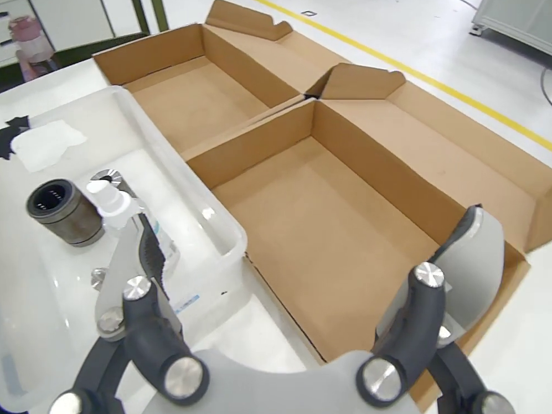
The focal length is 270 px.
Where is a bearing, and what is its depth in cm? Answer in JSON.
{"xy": [62, 211], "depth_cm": 26.6}
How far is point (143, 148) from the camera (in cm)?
40.8
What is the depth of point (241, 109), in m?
0.469
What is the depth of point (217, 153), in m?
0.334
